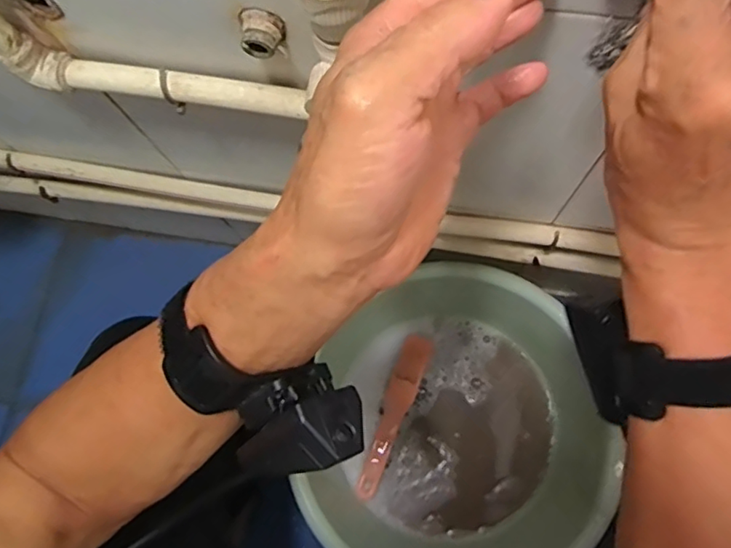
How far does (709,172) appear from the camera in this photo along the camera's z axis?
21.8 cm

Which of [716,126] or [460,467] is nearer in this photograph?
[716,126]

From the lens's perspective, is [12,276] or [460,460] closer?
[460,460]

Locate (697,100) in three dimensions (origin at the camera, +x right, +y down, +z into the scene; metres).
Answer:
(0.113, -0.059, 0.196)

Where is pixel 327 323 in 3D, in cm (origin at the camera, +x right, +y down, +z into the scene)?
(-1.6, 2.0, 23.7)

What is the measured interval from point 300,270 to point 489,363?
635 millimetres

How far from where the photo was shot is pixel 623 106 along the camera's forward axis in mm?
237

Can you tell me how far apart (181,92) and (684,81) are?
0.328 metres

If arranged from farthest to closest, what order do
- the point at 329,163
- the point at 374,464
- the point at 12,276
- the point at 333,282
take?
1. the point at 12,276
2. the point at 374,464
3. the point at 333,282
4. the point at 329,163

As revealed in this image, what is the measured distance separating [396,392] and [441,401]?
0.207 feet

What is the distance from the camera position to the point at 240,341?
0.237 m

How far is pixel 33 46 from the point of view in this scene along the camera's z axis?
1.334 feet

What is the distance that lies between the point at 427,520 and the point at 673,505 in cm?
54.7

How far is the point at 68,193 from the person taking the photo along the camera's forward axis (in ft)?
2.404

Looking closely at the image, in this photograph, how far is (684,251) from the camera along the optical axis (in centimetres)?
24.8

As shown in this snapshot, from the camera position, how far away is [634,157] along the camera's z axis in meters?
0.231

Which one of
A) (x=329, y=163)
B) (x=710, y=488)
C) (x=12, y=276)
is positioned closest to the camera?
(x=329, y=163)

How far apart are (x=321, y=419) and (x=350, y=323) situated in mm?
577

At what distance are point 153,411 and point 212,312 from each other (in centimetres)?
7.0

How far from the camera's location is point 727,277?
9.72 inches

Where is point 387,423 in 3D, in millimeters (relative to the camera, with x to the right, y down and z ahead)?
(30, 204, 787)

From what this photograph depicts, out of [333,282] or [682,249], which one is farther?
[682,249]

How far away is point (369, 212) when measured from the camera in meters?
0.191
